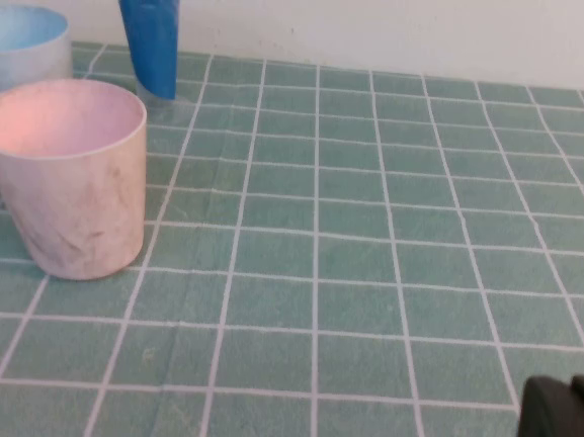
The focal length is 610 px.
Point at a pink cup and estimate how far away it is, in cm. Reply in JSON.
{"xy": [74, 175], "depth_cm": 25.8}
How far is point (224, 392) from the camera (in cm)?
27.2
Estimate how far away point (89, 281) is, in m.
0.31
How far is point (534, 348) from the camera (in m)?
0.31
